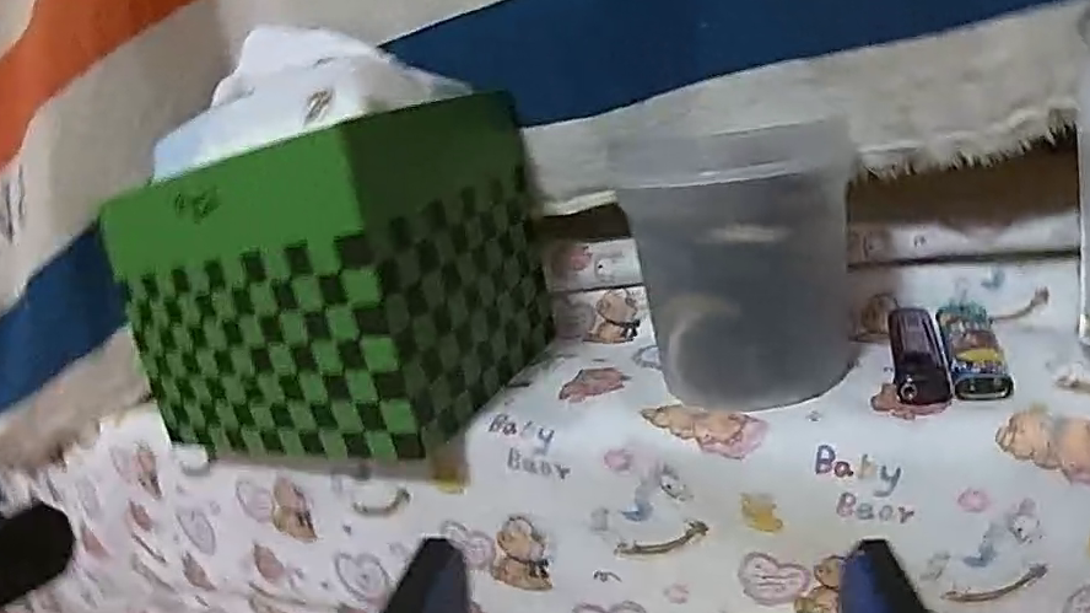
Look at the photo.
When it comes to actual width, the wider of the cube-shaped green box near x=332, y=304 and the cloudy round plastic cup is the cube-shaped green box.
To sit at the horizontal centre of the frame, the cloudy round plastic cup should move left.
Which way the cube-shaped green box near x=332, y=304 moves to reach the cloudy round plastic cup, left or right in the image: right.
